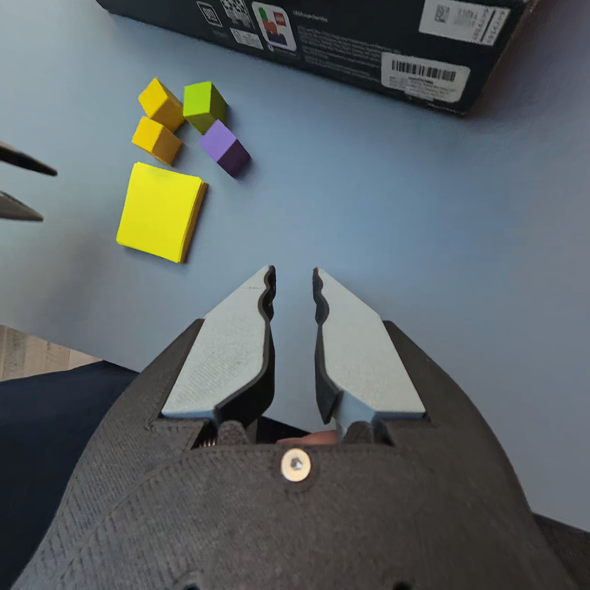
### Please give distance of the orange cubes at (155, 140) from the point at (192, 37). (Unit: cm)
About 11.4 cm, straight-line.

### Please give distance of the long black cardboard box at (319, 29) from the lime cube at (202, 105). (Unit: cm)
About 10.2 cm, straight-line.

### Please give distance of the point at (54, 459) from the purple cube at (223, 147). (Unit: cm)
About 23.2 cm, straight-line.

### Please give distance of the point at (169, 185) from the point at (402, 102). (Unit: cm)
About 20.7 cm, straight-line.

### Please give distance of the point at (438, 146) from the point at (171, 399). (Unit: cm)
About 22.4 cm, straight-line.

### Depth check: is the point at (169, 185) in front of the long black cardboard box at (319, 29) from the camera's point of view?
No

